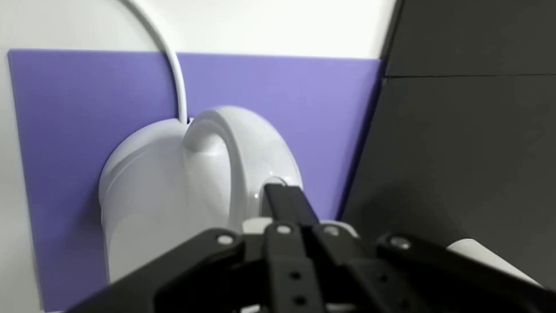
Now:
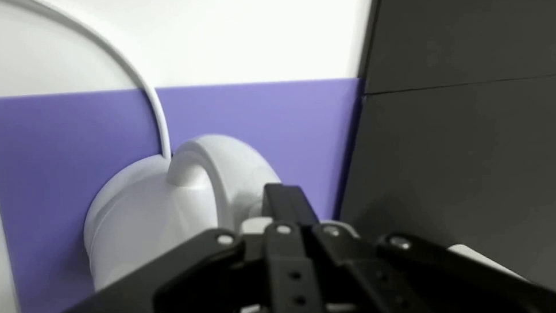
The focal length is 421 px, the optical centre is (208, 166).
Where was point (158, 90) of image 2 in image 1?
[179, 54]
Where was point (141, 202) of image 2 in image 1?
[155, 162]
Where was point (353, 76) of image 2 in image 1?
[375, 57]
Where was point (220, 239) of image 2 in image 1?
on the gripper
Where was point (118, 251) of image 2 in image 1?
[130, 205]
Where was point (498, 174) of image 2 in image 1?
[515, 169]
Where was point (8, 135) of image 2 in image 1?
[35, 87]
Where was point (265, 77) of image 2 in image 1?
[286, 51]
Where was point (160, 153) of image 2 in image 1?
[176, 116]
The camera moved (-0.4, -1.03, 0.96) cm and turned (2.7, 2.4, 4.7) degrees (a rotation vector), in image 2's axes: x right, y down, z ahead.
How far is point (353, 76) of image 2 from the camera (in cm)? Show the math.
In image 1: (375, 57)
Lens distortion: small
With the camera's turn undone = (375, 57) rotated by (-2.7, -2.4, -4.7) degrees = (345, 67)
Parallax in y = 67 − 76 = -9 px, too small to triangulate
Depth ≈ 35.8 cm
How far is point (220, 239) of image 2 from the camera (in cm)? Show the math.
In image 1: it moves with the camera, so can't triangulate
Depth ≈ 11.9 cm
